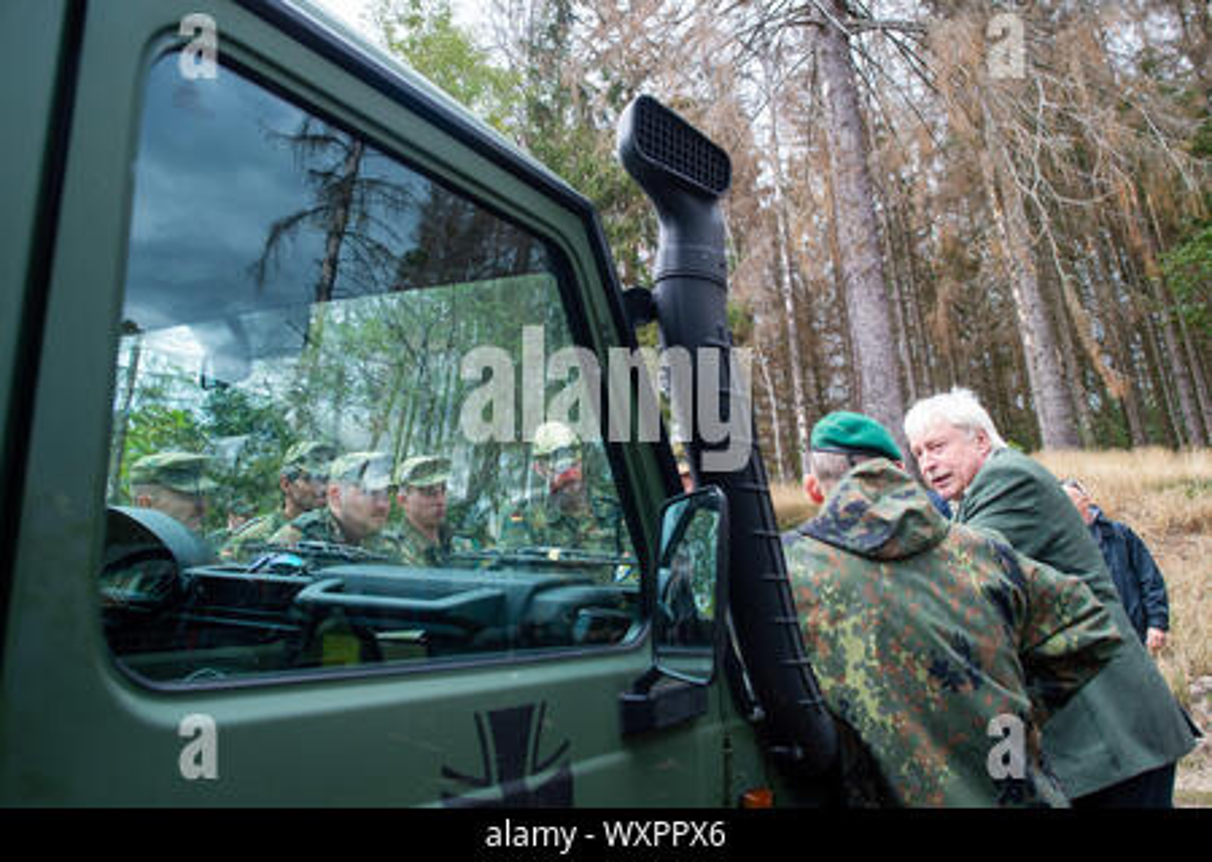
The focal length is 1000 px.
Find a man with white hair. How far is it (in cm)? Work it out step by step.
Location: (1051, 529)
Edge pixels: (949, 394), (1164, 804)
Size in pixels = √((1164 - 949)² + (804 - 394)²) = 463 px
Actual size ≈ 106.4 cm
Distance from the camera = focal length × actual size / size in pixels = 1000 × 106.4 / 463 = 229.8 cm
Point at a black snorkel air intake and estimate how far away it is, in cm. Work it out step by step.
Location: (744, 480)
Edge pixels: (647, 98), (803, 777)
Size in pixels = √((803 - 647)² + (777 - 98)²) = 697 px
Actual size ≈ 113.1 cm
Distance from the camera = focal length × actual size / size in pixels = 1000 × 113.1 / 697 = 162.3 cm
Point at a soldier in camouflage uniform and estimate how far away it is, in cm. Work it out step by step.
Location: (933, 631)
Edge pixels: (812, 437), (1046, 804)
Size in pixels = √((1046 - 812)² + (804 - 437)²) = 435 px
Actual size ≈ 80.1 cm
Distance from the camera = focal length × actual size / size in pixels = 1000 × 80.1 / 435 = 184.1 cm
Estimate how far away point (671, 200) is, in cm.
166.2
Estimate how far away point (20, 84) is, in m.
0.998
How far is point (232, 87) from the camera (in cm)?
118.7
